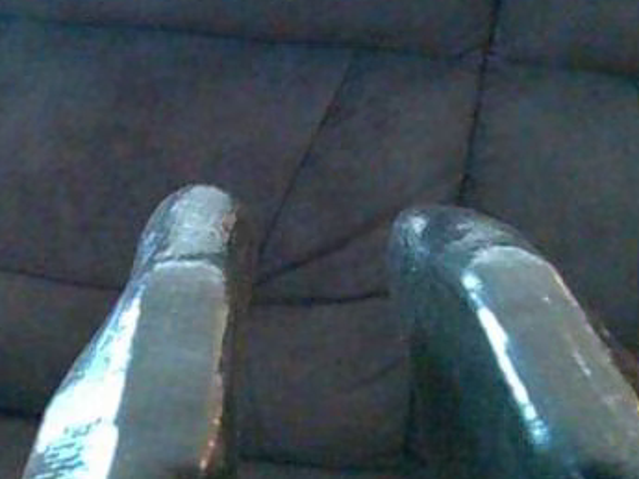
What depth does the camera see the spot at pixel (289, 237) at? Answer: 517 millimetres
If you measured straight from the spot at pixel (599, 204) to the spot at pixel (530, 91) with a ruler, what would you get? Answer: 85 millimetres
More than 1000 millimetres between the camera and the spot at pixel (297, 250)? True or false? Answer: False
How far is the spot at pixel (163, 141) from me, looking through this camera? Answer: 501 millimetres
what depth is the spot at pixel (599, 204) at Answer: 507 millimetres
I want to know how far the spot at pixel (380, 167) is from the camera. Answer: 512 millimetres
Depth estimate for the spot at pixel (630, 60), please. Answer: 496 millimetres
